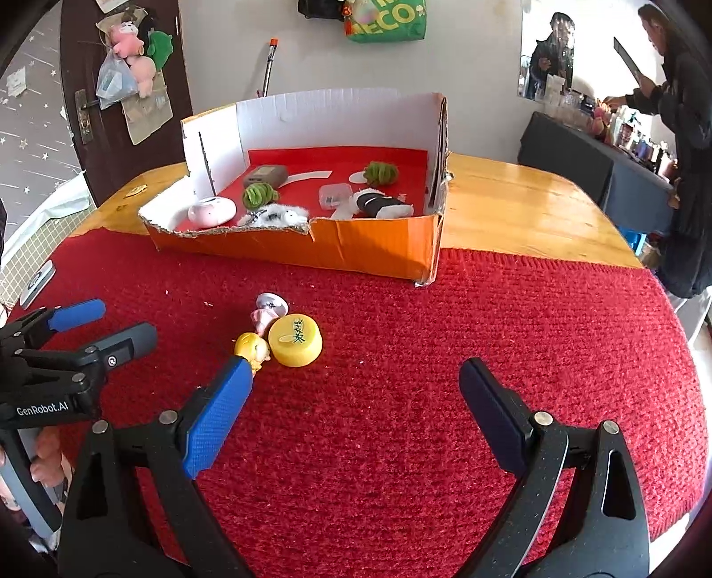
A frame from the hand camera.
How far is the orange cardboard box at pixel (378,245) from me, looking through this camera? 15.9 cm.
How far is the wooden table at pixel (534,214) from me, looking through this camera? 26.9 cm.
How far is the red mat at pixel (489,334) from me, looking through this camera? 15.5 cm.
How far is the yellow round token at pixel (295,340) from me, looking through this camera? 14.5 cm.
